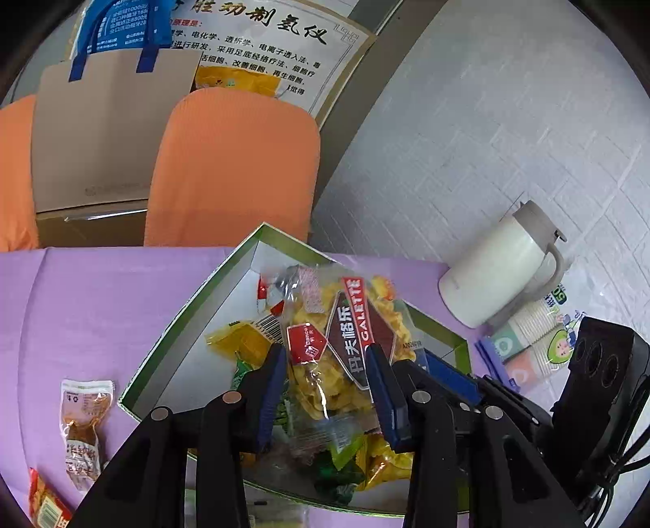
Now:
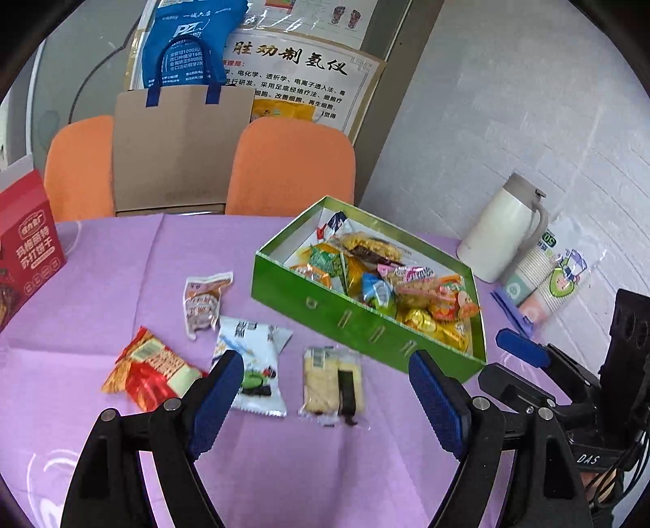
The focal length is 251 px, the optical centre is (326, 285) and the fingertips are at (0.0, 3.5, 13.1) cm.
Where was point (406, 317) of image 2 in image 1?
[375, 449]
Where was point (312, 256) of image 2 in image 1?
[230, 363]
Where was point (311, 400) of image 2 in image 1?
out of view
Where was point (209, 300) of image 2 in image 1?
[84, 452]
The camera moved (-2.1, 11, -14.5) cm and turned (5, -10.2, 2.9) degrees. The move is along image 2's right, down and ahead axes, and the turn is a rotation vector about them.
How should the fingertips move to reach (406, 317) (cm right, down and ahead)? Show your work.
Match in image 1: (375, 449)
Lens distortion: too large to triangulate
Depth by eye ≈ 30.1 cm
Right of the camera ≈ 10.1 cm
Down from the camera ≈ 4.0 cm
Offset = (right, down, depth) − fingertips = (10.1, 4.0, 30.1) − (0.0, 3.5, 13.1) = (10.1, 0.5, 17.0) cm
Would the fingertips close on that exact spot? no
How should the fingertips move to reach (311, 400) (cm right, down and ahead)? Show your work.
Match in image 1: out of view, so can't triangulate
Depth by eye ≈ 21.1 cm
Right of the camera ≈ -1.4 cm
Down from the camera ≈ 10.5 cm
Offset = (right, down, depth) − fingertips = (-1.4, 10.5, 21.1) − (0.0, 3.5, 13.1) = (-1.4, 7.0, 8.0) cm
Would the fingertips close on that exact spot? no
